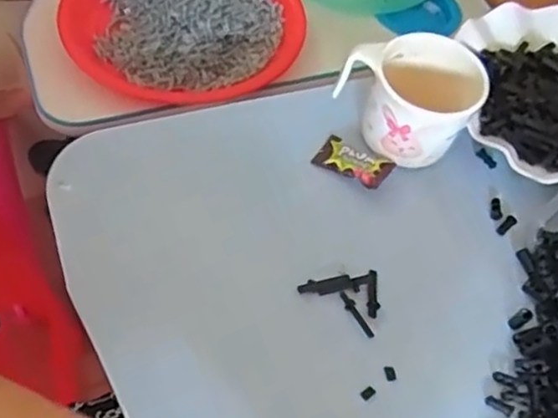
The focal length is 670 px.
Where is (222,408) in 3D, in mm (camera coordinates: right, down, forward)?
(-35, 121, 405)

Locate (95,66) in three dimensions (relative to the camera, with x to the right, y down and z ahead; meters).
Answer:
(-0.170, -0.132, 0.613)

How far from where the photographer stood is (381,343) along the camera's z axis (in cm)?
42.7

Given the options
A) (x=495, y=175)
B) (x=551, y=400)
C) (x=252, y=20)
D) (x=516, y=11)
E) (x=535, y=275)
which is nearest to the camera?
(x=551, y=400)

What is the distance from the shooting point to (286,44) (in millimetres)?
628

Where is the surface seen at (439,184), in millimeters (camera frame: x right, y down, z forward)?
(118, -18, 501)

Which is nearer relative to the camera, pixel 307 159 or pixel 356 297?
pixel 356 297

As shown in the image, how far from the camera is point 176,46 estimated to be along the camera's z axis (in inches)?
24.42

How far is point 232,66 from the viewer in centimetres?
62.4

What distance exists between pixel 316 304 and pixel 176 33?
323 millimetres

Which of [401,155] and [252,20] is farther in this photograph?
[252,20]

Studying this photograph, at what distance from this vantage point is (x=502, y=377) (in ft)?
1.392

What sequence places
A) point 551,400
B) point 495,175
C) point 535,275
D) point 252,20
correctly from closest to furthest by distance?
point 551,400 → point 535,275 → point 495,175 → point 252,20

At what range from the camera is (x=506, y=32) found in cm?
57.2

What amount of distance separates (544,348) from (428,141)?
0.502 ft

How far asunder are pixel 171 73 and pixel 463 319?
0.339 meters

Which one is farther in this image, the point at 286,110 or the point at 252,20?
the point at 252,20

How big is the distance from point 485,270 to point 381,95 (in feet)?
0.459

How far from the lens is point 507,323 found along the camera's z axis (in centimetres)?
44.6

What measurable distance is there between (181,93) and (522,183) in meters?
0.297

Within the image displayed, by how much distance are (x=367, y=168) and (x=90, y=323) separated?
21.8 centimetres

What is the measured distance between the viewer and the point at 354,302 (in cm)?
43.7

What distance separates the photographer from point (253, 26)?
2.136 ft
